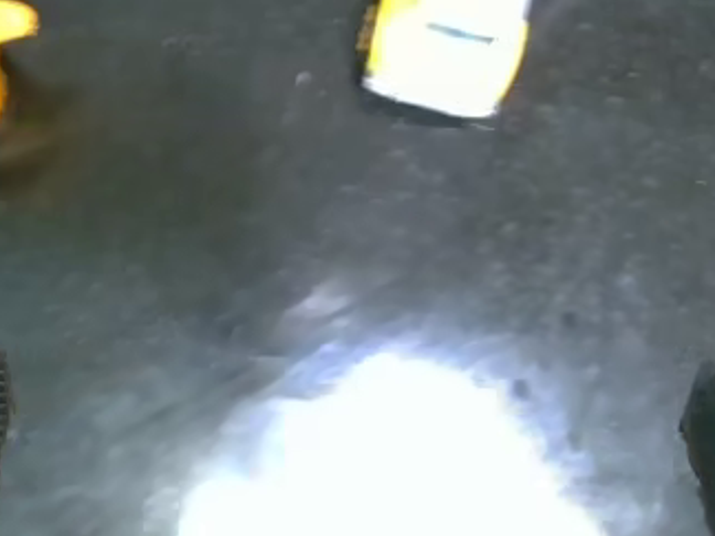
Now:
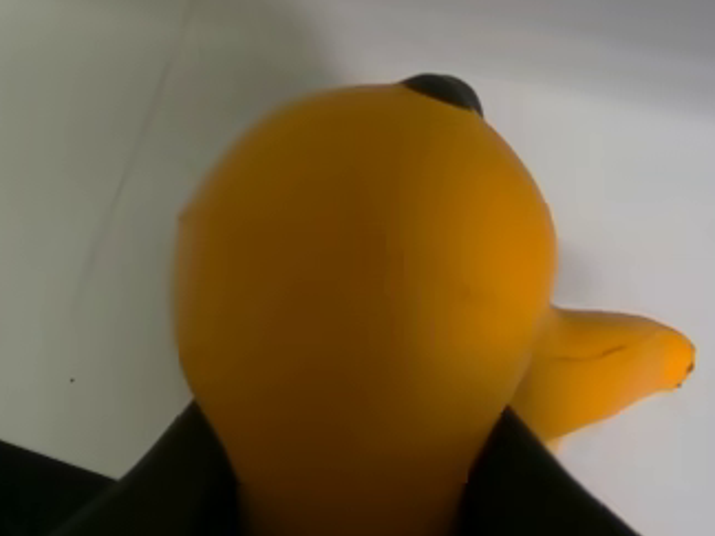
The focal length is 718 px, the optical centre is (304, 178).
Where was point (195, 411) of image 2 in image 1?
on the gripper
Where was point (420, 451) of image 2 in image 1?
moved
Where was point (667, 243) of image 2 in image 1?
out of view
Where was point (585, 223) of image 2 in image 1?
out of view
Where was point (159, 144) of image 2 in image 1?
out of view
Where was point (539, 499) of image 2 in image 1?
on the gripper
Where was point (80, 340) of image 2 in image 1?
out of view
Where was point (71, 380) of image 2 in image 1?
out of view
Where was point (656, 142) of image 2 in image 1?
out of view
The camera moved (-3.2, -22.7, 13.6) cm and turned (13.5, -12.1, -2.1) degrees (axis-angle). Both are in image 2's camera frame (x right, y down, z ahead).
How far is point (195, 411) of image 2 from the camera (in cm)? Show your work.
Same point in image 1: it moves with the camera, so can't triangulate
Depth ≈ 8.4 cm
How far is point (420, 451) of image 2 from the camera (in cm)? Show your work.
Same point in image 1: it moved, so can't triangulate
Depth ≈ 7.3 cm
